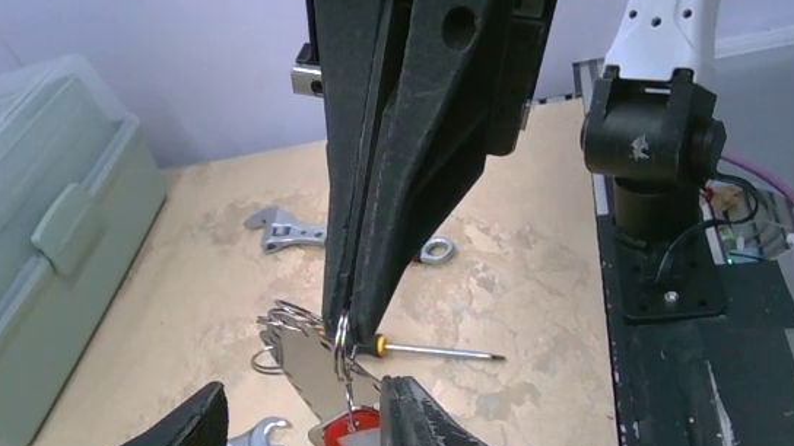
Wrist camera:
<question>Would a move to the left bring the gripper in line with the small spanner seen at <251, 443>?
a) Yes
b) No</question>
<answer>a</answer>
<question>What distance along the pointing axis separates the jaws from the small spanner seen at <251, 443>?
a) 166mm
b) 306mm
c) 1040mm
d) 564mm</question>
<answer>a</answer>
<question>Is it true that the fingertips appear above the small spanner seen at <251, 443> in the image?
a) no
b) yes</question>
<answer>b</answer>
